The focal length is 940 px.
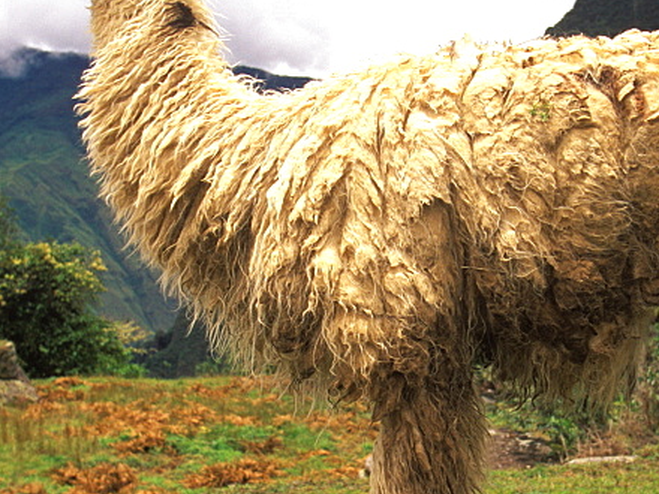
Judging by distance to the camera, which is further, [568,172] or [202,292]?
[202,292]

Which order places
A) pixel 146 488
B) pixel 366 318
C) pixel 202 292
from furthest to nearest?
pixel 146 488 > pixel 202 292 > pixel 366 318

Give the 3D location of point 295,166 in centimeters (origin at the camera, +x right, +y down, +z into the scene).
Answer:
(-11, -28, 336)

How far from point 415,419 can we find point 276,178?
1.01 m

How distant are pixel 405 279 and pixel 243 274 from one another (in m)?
0.84

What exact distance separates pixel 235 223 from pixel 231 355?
0.65 metres

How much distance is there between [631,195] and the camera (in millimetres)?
3183

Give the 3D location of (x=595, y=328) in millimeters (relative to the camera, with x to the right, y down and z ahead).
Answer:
(969, 297, 3345)

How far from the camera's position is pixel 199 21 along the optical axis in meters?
4.26

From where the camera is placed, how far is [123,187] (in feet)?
13.3

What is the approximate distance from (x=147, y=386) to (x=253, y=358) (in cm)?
1428

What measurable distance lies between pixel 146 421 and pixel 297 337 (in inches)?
429

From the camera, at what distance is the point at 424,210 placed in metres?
3.15

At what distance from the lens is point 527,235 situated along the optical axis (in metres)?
3.14

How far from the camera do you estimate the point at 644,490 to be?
875cm

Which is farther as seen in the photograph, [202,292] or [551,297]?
[202,292]

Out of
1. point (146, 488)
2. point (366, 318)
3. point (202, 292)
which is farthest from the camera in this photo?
point (146, 488)

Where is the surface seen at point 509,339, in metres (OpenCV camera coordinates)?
(0.66, 0.34, 3.37)

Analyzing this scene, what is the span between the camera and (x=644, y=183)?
10.4ft

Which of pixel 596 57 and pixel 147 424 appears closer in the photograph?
pixel 596 57

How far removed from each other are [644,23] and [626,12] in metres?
0.68

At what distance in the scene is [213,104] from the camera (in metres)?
3.95

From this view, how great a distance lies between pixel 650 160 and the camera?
3163mm
